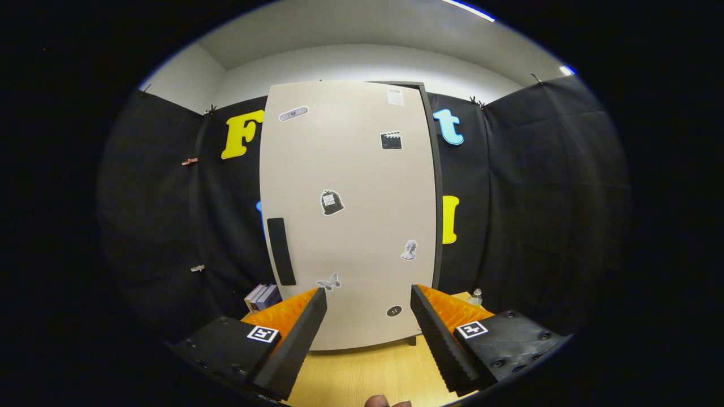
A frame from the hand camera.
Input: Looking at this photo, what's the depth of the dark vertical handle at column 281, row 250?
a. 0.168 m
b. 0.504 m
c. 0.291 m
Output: c. 0.291 m
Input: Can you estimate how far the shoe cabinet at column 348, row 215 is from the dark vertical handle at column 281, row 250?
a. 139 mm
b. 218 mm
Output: a. 139 mm
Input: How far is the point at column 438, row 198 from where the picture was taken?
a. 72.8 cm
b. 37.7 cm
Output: b. 37.7 cm
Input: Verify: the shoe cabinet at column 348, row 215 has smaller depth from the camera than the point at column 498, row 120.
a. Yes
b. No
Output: a. Yes
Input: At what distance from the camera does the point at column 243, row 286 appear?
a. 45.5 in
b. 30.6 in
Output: b. 30.6 in
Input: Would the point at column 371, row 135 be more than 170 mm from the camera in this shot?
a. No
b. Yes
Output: b. Yes
